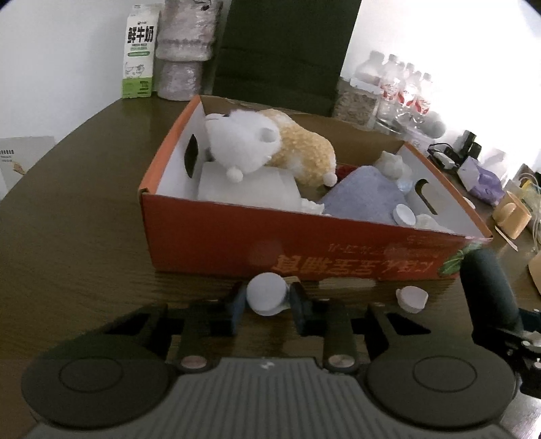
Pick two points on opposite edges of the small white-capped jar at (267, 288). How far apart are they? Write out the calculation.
Real span ≈ 3.0 cm
Endpoints: (267, 272), (268, 316)
Span in pixels = √((268 - 267)² + (316 - 272)²) = 44 px
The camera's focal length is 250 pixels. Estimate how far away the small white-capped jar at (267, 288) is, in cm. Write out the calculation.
Depth = focal length · real span / span in pixels = 250 · 3.0 / 44 = 17.0 cm
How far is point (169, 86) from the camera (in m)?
0.46
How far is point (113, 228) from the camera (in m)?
0.20
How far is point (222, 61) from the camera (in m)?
0.43
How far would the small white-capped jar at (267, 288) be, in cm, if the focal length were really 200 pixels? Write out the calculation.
Depth = focal length · real span / span in pixels = 200 · 3.0 / 44 = 13.6 cm
